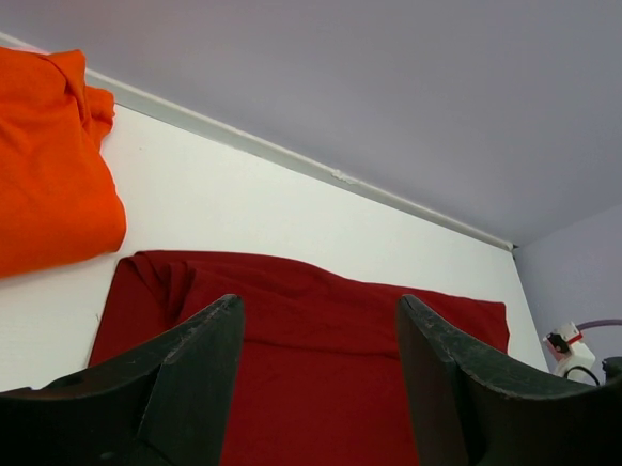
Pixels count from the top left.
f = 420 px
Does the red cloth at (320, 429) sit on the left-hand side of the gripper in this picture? yes
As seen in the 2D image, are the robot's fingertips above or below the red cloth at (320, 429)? In the 2D image, the robot's fingertips are above the red cloth at (320, 429).
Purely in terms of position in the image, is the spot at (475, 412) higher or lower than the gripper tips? The spot at (475, 412) is lower in the image.
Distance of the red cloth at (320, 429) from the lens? Estimated at 0.442 m.
